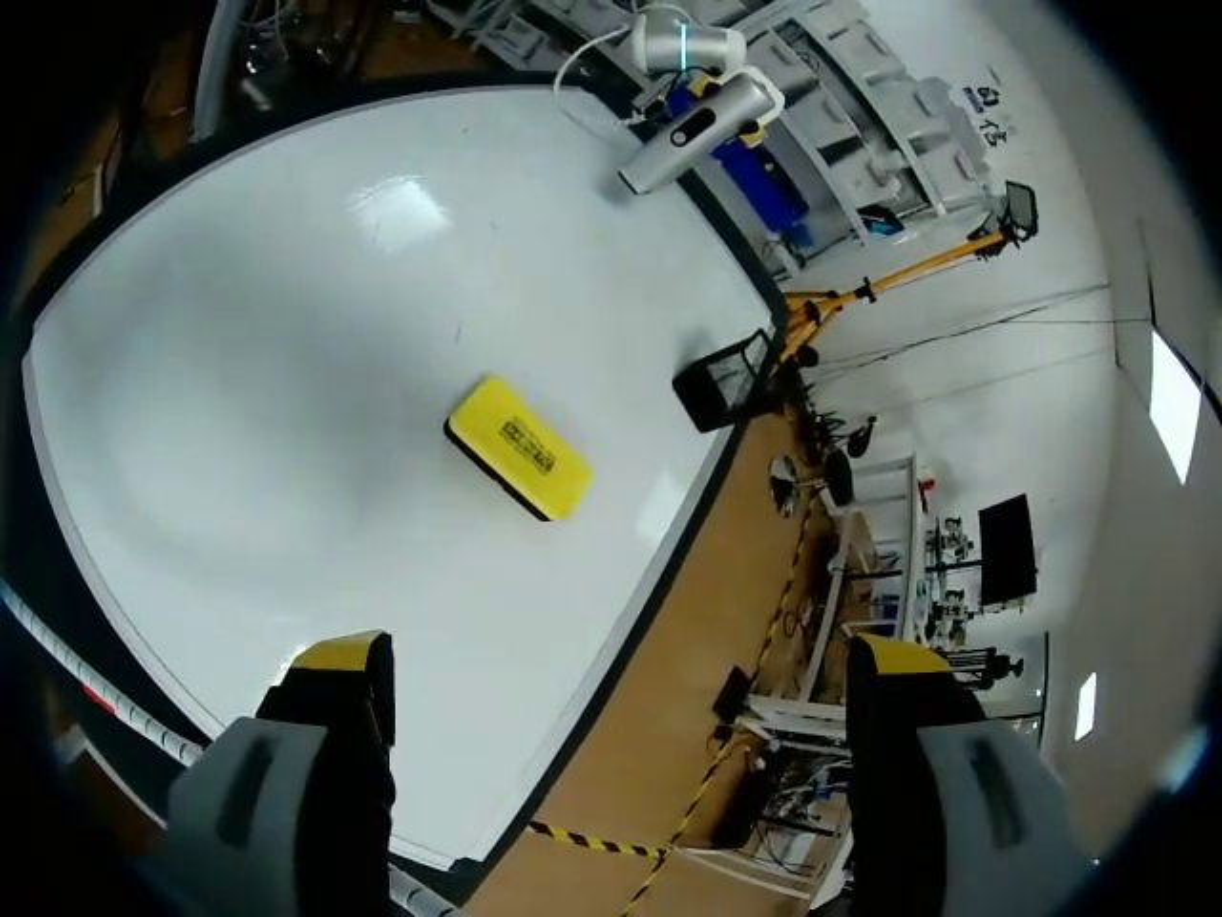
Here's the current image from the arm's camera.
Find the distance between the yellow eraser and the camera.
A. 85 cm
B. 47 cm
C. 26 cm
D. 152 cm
C.
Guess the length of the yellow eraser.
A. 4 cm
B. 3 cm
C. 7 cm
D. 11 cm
D.
